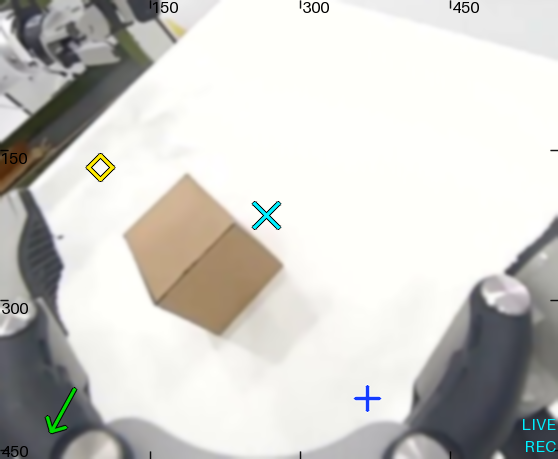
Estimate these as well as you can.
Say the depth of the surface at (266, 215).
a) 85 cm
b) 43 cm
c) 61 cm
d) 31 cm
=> b)
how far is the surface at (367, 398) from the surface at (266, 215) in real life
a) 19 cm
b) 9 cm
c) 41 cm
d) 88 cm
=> a)
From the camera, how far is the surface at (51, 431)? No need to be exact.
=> 7 cm
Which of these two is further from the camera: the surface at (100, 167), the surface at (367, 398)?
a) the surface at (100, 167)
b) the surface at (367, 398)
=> a)
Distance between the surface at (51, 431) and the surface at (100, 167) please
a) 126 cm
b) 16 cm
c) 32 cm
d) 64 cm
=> d)
